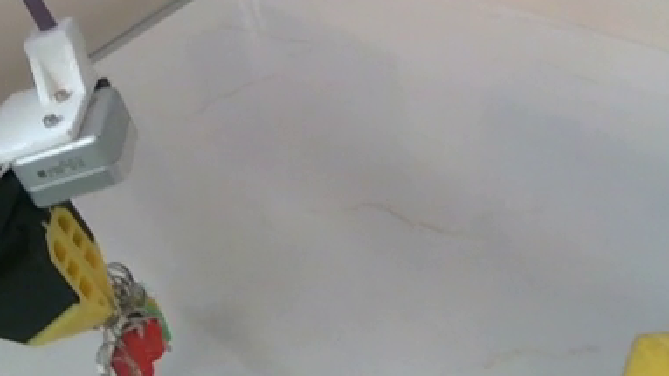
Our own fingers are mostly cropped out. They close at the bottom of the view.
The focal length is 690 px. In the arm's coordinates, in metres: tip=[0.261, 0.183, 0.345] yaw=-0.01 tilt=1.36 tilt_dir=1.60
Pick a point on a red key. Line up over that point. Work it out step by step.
Red key: pixel (138, 357)
Where the gripper would land: below the picture
Offset right in the picture: about -0.116 m
Offset up in the picture: about 0.146 m
Picture right, in the arm's axes = (cos(yaw), sin(yaw)) = (cos(-0.01), sin(-0.01)) = (1.000, -0.010)
Picture up, in the arm's axes = (-sin(yaw), cos(yaw)) = (0.010, 1.000)
Move = offset right * picture right + offset up * picture up = -0.116 * (1.000, -0.010) + 0.146 * (0.010, 1.000) = (-0.115, 0.147) m
Goal = tip + move = (0.261, 0.183) + (-0.115, 0.147) = (0.146, 0.330) m
Distance to move = sqrt((-0.115)^2 + 0.147^2) = 0.187 m
Lined up before the move (within 0.02 m)? 0.187 >= 0.02, so no
